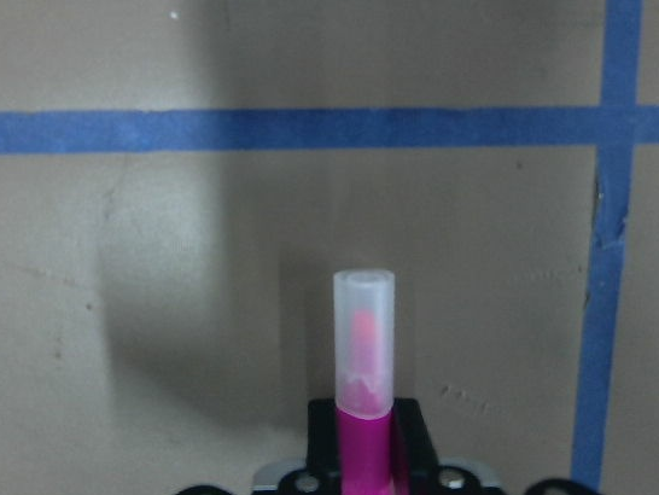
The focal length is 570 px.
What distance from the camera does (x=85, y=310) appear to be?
0.151 m

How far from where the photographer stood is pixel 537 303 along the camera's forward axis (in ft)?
0.538

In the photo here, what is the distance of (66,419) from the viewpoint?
15.9 cm

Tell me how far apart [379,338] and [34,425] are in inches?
3.94

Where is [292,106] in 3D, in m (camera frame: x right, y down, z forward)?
(-0.009, -0.036, 0.142)

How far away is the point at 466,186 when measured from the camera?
0.502 feet

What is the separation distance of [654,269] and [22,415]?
185 millimetres

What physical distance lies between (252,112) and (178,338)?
6.5 centimetres

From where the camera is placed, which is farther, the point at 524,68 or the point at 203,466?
the point at 203,466

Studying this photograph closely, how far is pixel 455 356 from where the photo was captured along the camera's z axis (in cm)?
16.6

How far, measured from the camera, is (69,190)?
0.466 feet

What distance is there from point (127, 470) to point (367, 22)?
0.463 feet

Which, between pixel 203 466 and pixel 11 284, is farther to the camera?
pixel 203 466

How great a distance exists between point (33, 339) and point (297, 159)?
0.086 meters

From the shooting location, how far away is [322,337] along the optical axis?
160 mm

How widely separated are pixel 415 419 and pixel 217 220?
0.233 feet

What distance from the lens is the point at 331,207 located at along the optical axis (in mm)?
150

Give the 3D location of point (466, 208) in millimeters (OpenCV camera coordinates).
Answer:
(37, -11, 155)

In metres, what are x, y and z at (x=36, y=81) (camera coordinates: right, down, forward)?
(-0.070, -0.040, 0.134)

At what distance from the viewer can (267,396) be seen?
6.41 inches

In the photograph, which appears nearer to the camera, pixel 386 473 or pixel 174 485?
pixel 386 473
